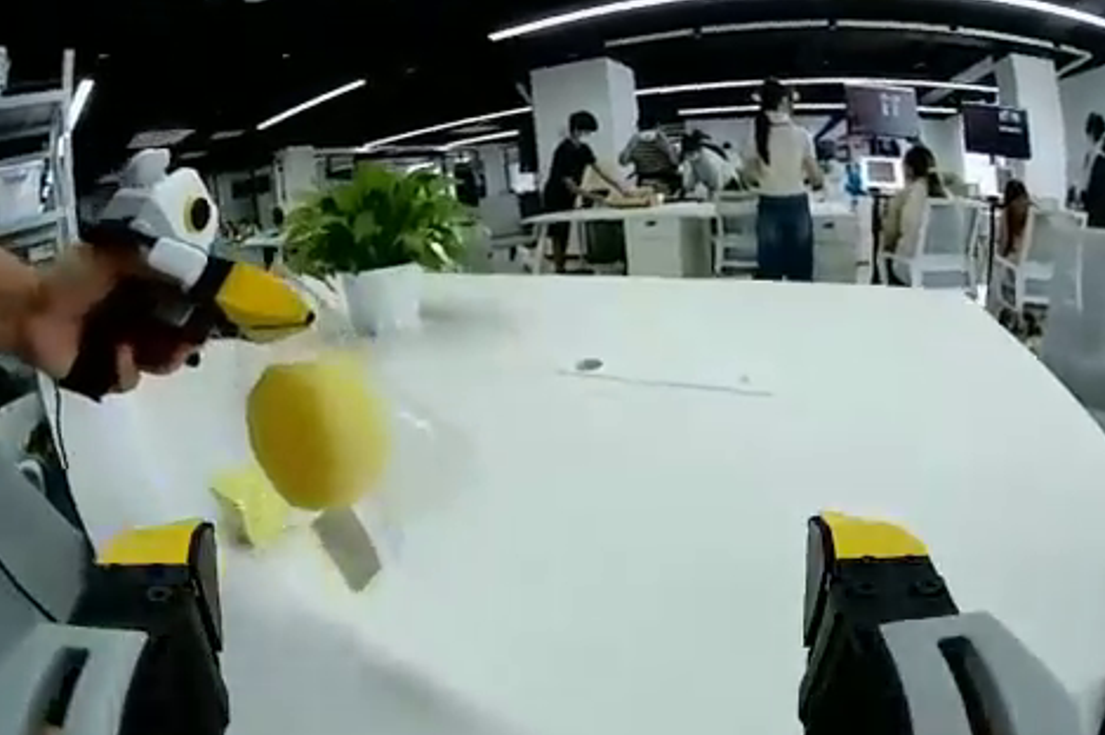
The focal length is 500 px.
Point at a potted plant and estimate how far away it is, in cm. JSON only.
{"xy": [375, 224], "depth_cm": 83.0}
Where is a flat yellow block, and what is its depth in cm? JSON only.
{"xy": [250, 502], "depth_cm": 32.9}
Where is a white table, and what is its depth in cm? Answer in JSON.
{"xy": [698, 460], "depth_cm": 40.1}
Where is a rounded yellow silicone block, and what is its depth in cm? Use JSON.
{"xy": [314, 432], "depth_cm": 20.2}
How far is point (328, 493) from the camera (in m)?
0.201
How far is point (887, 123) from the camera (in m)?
2.223
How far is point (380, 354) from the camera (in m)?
0.811
